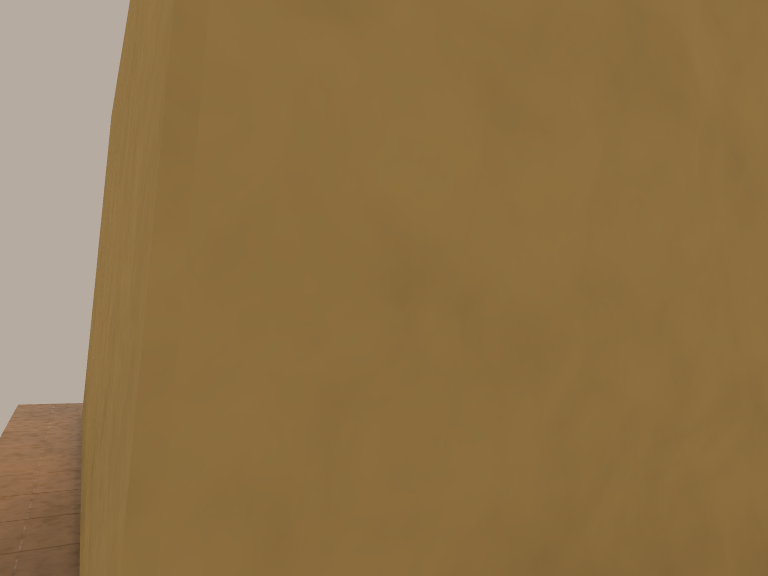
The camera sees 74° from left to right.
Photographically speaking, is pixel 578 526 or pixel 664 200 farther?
pixel 664 200

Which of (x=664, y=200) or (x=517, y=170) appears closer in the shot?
(x=517, y=170)

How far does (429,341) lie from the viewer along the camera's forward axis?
1007mm

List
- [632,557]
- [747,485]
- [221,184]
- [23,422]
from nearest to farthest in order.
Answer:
[221,184]
[632,557]
[747,485]
[23,422]

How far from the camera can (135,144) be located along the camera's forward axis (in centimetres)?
126.9

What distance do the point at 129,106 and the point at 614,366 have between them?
1.712 meters

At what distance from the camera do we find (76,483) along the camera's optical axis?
113.39 inches

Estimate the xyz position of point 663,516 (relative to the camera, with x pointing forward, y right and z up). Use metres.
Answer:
(1.415, 0.777, -0.635)

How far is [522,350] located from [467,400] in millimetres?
183

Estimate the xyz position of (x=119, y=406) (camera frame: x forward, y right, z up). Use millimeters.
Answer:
(1001, -520, -233)

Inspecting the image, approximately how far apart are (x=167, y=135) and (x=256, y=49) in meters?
0.209

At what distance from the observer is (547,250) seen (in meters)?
1.174

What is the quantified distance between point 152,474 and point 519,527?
0.792 m

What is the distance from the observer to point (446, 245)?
3.368 feet

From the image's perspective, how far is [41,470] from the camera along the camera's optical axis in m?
3.037

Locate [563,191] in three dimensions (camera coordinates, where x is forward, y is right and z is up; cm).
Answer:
(120.1, 42.3, 22.8)

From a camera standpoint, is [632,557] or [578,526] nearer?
[578,526]

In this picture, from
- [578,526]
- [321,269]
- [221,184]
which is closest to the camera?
[221,184]

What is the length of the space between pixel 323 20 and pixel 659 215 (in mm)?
1035

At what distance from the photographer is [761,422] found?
169.7 centimetres

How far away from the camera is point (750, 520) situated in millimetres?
1663

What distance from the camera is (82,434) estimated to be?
363.1cm

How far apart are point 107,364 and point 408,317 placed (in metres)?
1.041
